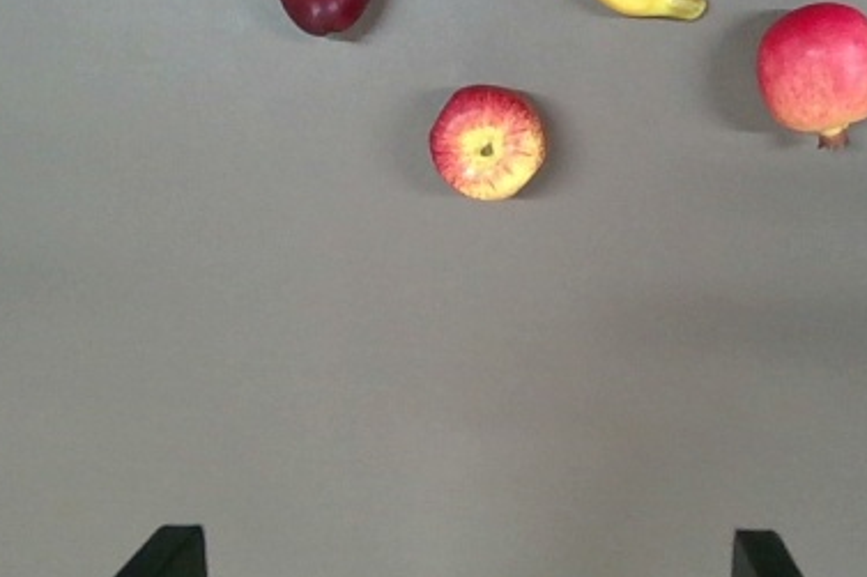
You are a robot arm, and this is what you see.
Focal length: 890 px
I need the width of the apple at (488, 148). About 6.8 cm
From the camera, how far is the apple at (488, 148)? About 54.0 cm
